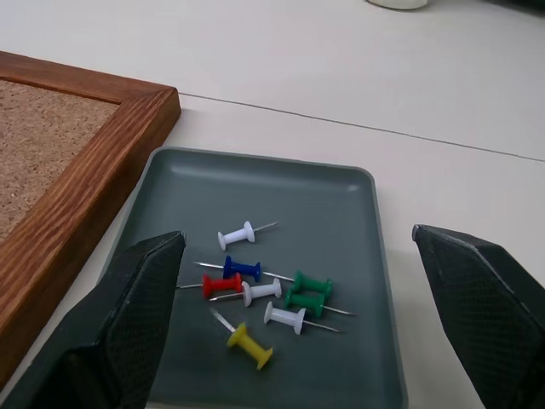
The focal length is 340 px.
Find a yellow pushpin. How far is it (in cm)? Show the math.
Location: (239, 338)
Edge pixels: (211, 310), (266, 362)
Size in pixels = √((266 - 211)² + (362 - 310)²) = 76 px
True size ≈ 2.6 cm
Distance from the camera = focal length × true size / size in pixels = 340 × 2.6 / 76 = 11.6 cm
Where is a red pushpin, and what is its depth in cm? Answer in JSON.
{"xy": [233, 283], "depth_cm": 12.6}
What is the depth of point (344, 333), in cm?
11.8
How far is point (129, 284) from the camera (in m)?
0.065
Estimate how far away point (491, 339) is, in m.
0.067
